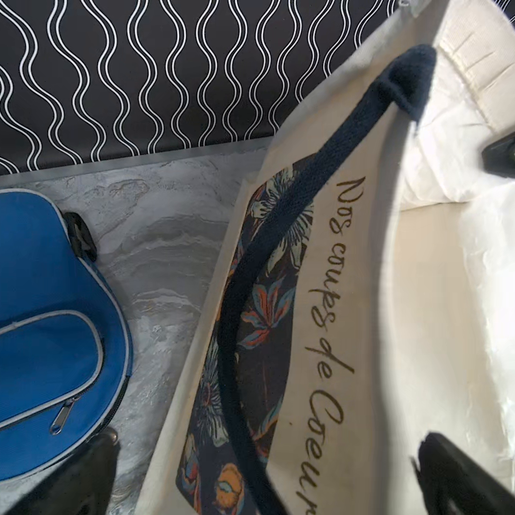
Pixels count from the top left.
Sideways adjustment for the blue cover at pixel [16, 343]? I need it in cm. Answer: Left 23.5 centimeters.
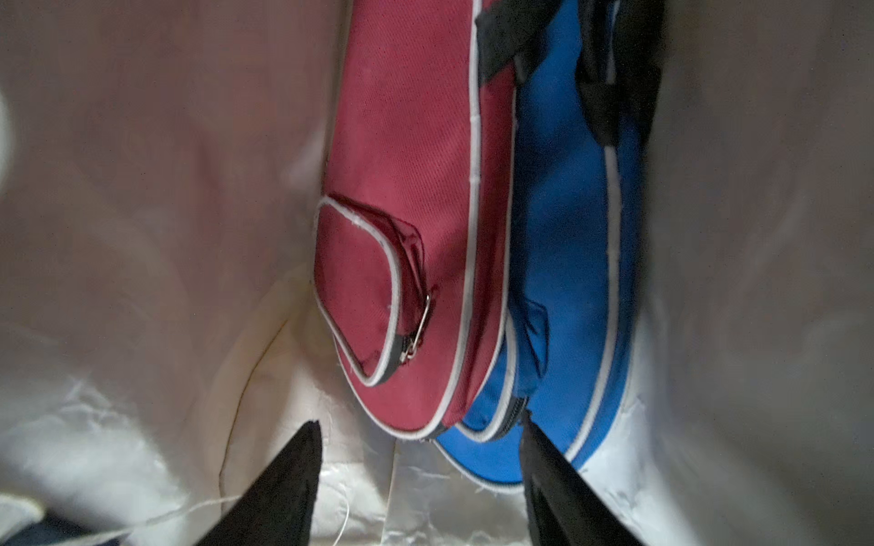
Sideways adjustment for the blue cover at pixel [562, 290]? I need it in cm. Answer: Right 5.7 centimeters.
